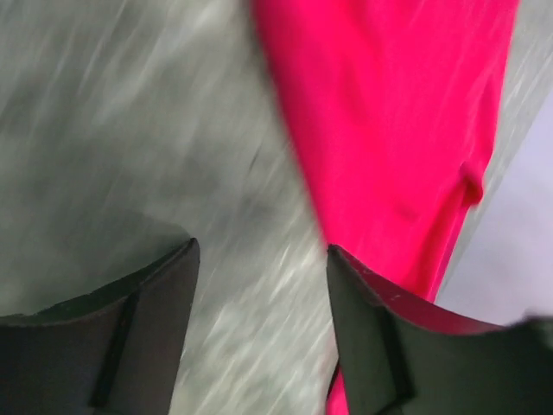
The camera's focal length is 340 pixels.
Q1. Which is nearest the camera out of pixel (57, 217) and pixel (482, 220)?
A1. pixel (57, 217)

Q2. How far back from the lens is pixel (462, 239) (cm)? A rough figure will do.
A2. 57

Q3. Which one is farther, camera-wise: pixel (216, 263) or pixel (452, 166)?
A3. pixel (452, 166)

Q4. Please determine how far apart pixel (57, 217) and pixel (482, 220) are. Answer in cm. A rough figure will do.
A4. 69

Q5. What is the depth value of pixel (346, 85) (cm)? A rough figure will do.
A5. 17

